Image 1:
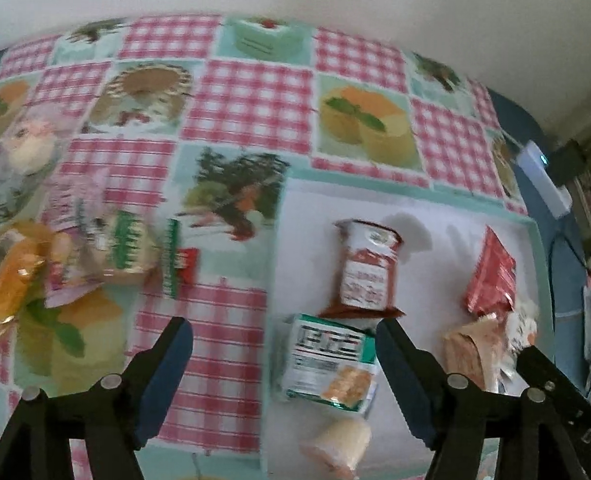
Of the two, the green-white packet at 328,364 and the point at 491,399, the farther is the green-white packet at 328,364.
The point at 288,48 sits 30.5 cm from the camera.
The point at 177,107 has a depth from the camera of 26.0 cm.
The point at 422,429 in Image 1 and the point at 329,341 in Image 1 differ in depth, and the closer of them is the point at 422,429 in Image 1.
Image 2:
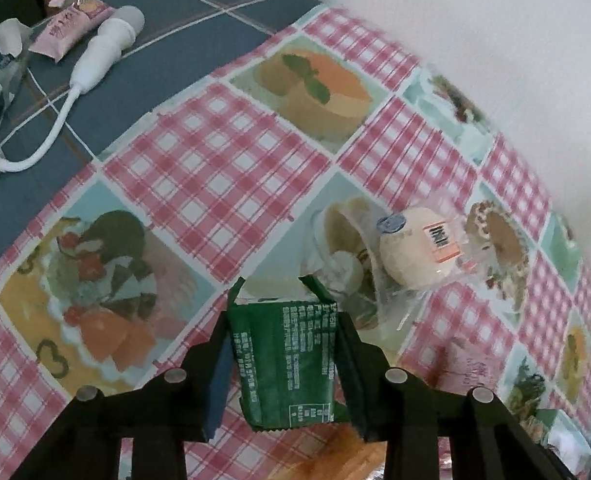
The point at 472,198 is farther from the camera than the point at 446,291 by 4.2 cm.
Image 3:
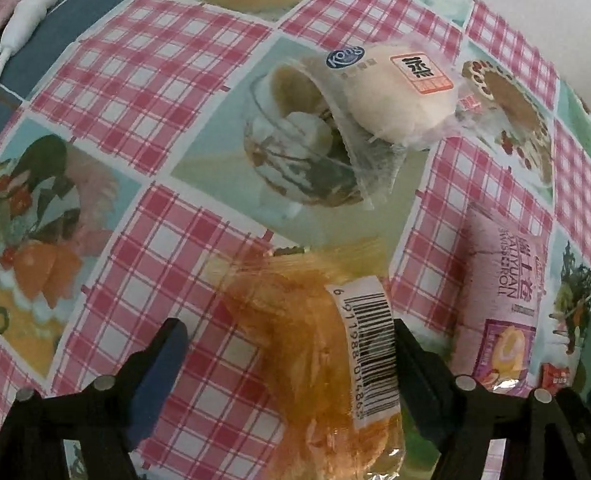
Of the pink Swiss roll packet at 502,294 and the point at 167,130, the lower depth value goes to the pink Swiss roll packet at 502,294.
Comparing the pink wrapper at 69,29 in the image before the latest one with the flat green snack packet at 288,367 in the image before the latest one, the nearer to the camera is the flat green snack packet.
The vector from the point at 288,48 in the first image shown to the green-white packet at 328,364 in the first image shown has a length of 33.4 cm.
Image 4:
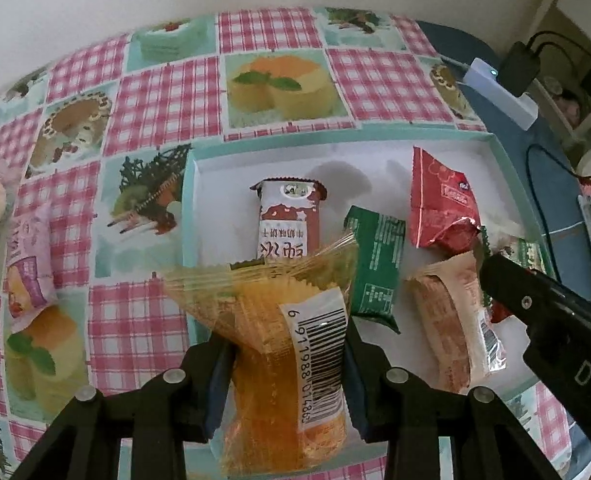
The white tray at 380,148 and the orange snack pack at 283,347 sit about 20.9 cm from each other.
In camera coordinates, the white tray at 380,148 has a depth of 24.6 cm.
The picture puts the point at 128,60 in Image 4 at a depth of 27.7 cm.
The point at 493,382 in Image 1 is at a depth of 17.3 cm.
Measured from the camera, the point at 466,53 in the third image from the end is 27.9 cm away.
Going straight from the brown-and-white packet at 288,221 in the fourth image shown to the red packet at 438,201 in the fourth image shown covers 10.2 cm.
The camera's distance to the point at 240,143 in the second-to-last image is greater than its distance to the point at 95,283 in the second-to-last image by 2.5 cm.
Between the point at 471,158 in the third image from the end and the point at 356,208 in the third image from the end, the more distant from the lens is the point at 471,158 in the third image from the end.
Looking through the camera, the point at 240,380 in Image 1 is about 18.9 cm away.
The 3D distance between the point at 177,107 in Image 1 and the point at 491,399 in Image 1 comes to 31.7 cm.
